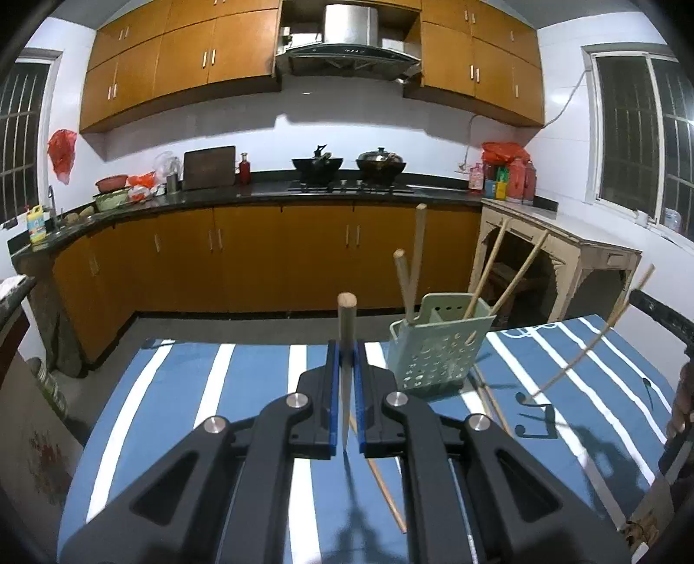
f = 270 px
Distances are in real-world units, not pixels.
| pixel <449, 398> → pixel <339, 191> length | 122cm |
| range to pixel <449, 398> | 36cm |
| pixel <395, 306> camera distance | 171cm |
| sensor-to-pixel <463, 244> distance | 155cm |
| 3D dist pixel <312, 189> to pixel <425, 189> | 79cm |
